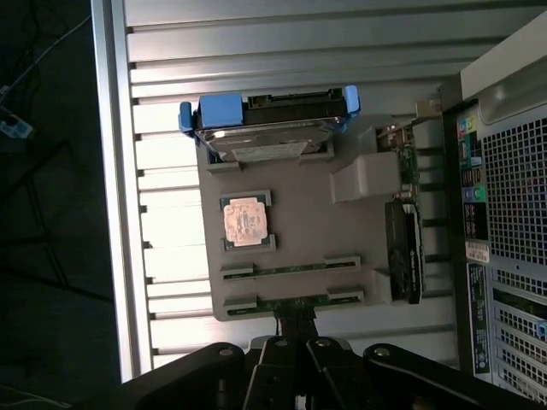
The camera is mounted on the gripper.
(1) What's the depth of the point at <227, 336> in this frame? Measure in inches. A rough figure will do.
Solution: The camera is 15 inches from the point at <227, 336>.
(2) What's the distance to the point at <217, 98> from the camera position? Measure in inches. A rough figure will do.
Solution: Depth: 8 inches.
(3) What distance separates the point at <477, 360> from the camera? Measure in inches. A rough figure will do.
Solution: It's roughly 14 inches from the lens.
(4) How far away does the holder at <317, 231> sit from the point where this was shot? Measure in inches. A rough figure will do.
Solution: Estimated at 14 inches.
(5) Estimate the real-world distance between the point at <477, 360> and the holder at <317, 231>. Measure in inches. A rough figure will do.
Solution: Looks like 9 inches.
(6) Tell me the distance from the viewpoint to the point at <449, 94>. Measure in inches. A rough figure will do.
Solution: Roughly 13 inches from the viewpoint.
